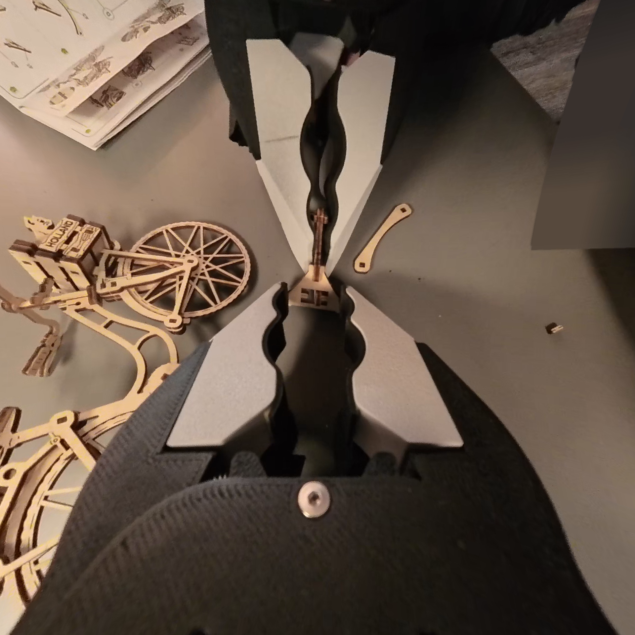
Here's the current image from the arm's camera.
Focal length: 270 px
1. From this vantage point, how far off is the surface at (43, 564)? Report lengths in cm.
9.0 cm
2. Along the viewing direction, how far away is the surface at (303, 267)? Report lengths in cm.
15.1 cm
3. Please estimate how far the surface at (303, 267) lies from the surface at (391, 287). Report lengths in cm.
5.3 cm
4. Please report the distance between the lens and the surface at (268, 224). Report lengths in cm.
17.3 cm
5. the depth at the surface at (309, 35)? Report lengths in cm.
11.8 cm
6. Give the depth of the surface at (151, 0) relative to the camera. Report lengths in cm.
24.1 cm
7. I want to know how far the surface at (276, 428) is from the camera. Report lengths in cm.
7.2 cm
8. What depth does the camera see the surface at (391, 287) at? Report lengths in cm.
15.7 cm
